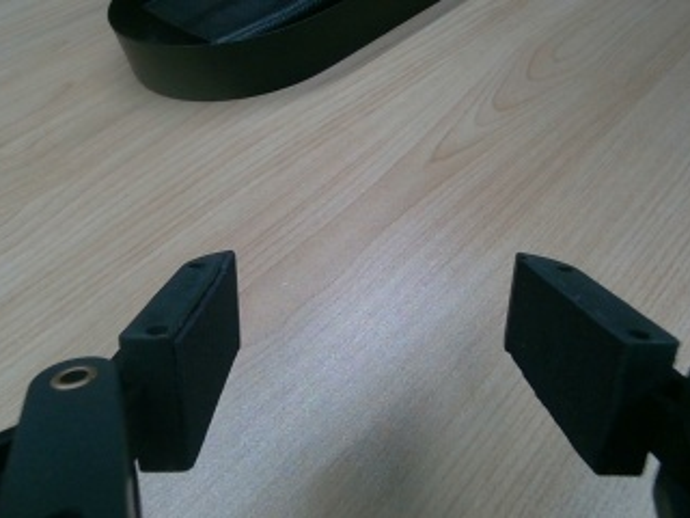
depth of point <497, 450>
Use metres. 0.13 m.
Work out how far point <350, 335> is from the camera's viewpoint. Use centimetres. 15 cm.
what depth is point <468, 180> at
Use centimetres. 19 cm.
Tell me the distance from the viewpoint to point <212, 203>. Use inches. 8 in.
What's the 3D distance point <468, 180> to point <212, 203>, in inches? 4 in.
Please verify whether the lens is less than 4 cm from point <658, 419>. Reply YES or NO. NO.
